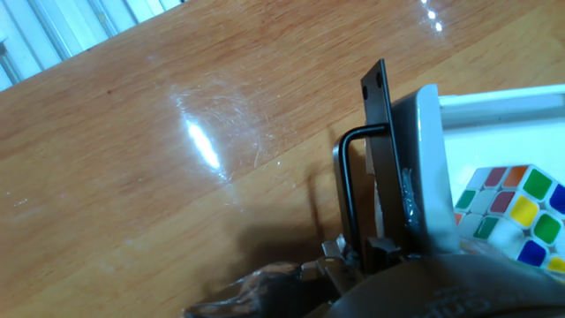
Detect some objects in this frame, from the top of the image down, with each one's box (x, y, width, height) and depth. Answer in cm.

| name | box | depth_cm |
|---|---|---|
| white plastic tray | [440, 85, 125, 120] | 29.3 |
| colorful puzzle cube | [455, 165, 110, 108] | 23.0 |

